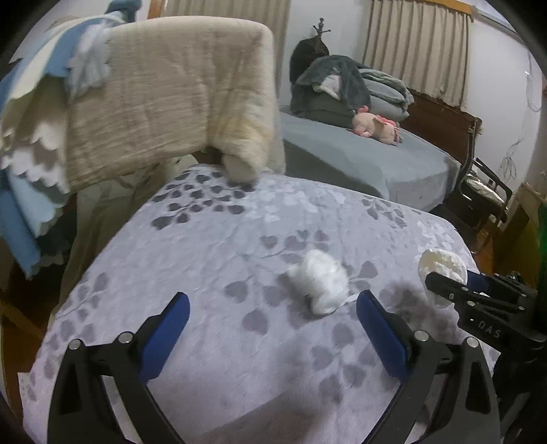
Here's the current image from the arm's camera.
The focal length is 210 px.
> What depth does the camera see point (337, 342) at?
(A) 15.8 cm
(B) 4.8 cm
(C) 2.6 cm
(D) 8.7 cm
A
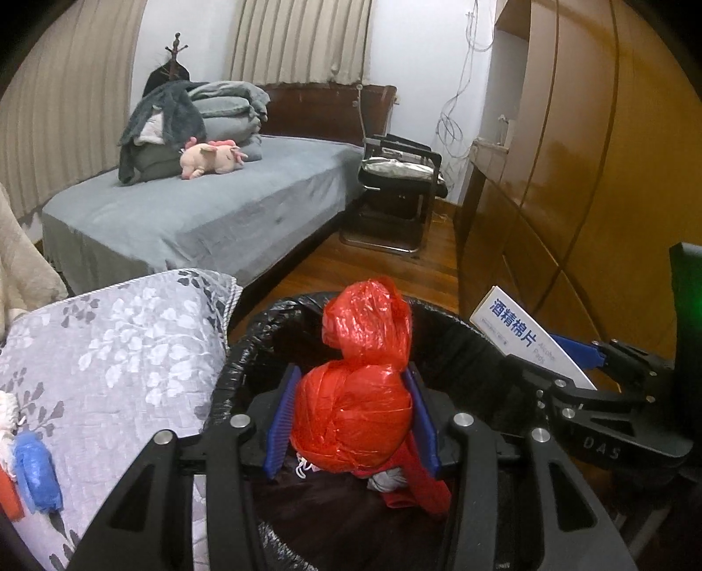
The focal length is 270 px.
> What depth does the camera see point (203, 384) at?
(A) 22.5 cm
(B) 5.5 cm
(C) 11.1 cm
A
